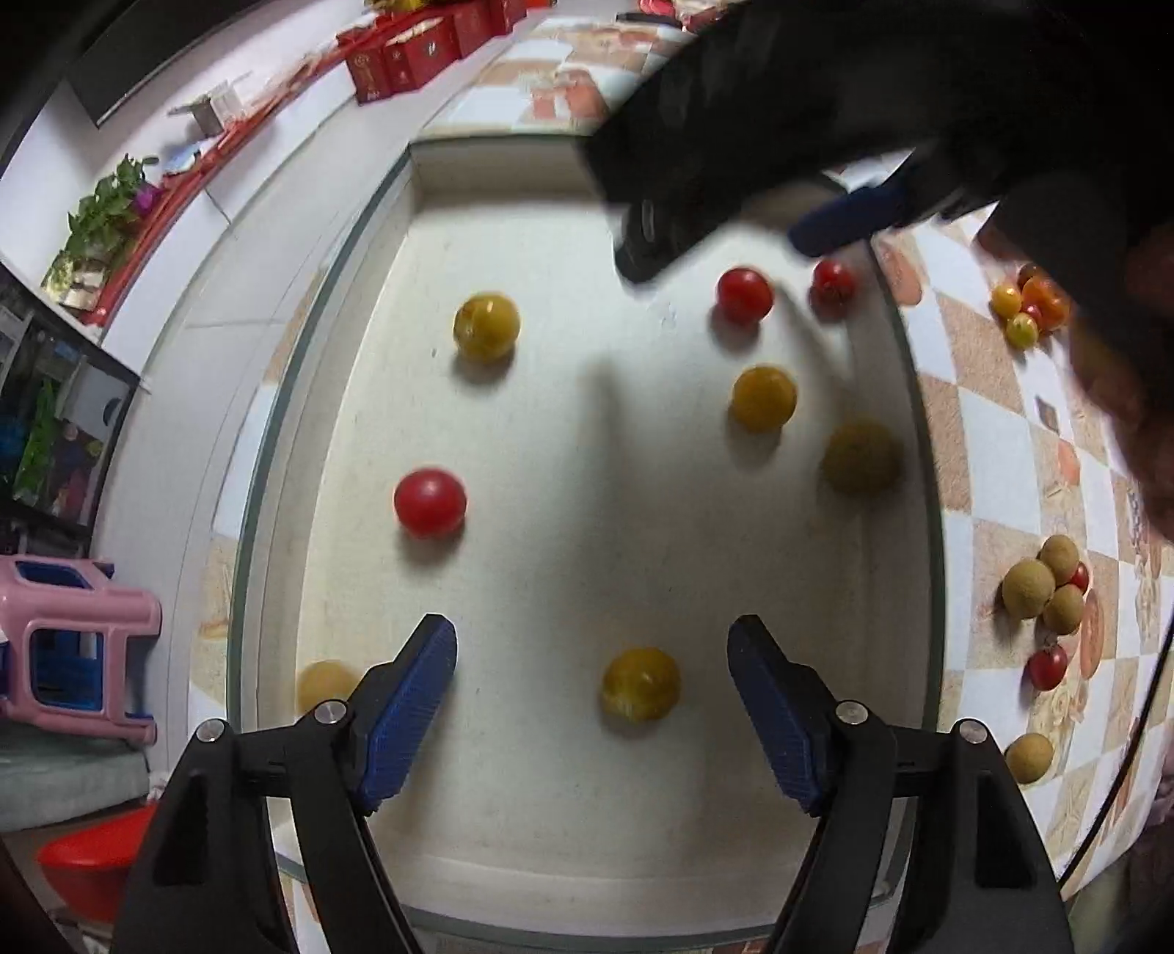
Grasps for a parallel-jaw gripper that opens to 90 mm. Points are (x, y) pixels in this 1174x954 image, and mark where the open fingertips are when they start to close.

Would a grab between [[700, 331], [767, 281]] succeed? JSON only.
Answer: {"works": true}

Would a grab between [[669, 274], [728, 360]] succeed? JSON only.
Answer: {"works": false, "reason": "slips"}

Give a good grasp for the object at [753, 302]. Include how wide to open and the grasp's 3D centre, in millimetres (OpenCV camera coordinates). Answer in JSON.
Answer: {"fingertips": [[726, 261], [743, 360]], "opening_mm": 50, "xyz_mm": [55, -75, 157]}

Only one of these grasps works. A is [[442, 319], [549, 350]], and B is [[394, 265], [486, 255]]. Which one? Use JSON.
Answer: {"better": "A", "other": "misses"}

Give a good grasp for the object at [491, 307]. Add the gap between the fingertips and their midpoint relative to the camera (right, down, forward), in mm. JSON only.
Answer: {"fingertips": [[416, 321], [572, 367]], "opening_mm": 63, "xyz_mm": [-36, -56, 149]}

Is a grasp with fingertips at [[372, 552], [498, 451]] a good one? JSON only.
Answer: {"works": true}

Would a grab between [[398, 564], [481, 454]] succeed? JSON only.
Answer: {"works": true}

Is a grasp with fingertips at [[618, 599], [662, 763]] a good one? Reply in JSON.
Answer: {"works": true}

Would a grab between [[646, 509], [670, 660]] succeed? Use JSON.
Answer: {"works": false, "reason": "finger_hits_object"}

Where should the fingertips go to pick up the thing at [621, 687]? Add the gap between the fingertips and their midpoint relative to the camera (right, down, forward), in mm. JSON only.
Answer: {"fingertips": [[633, 740], [649, 623]], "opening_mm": 36, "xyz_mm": [15, 54, 125]}

